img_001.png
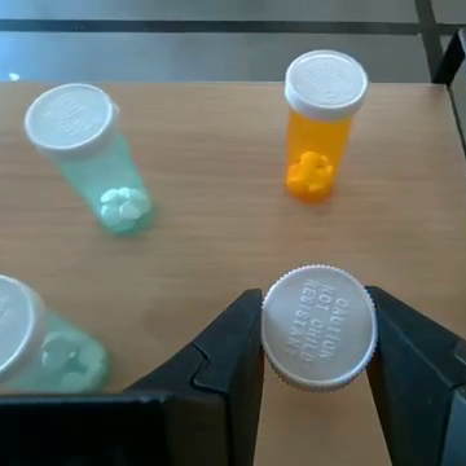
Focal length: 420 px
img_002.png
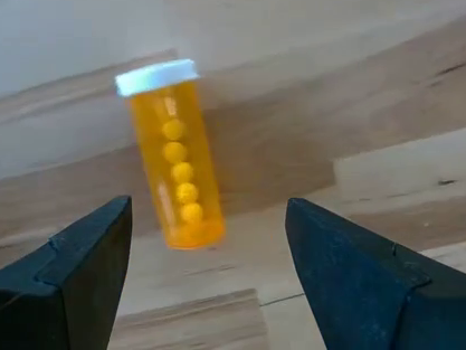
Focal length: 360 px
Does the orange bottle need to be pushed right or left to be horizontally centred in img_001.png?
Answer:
Left.
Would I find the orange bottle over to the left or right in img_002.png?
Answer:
Left.
